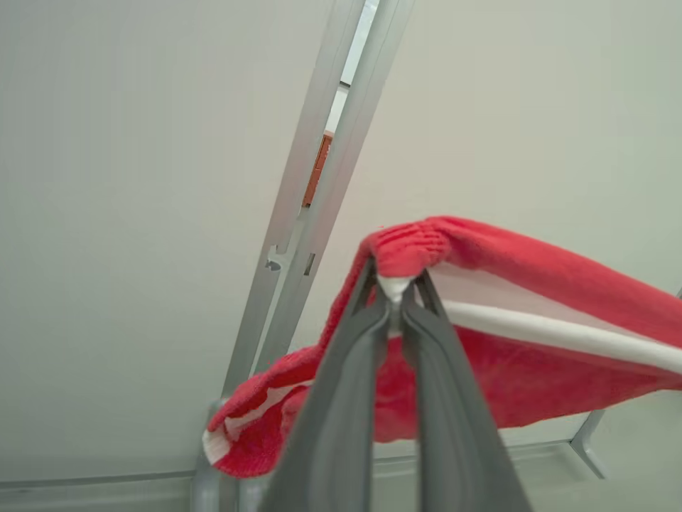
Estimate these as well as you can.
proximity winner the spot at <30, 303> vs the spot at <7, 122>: spot at <7, 122>
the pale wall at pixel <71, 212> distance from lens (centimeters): 40
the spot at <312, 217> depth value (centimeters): 47
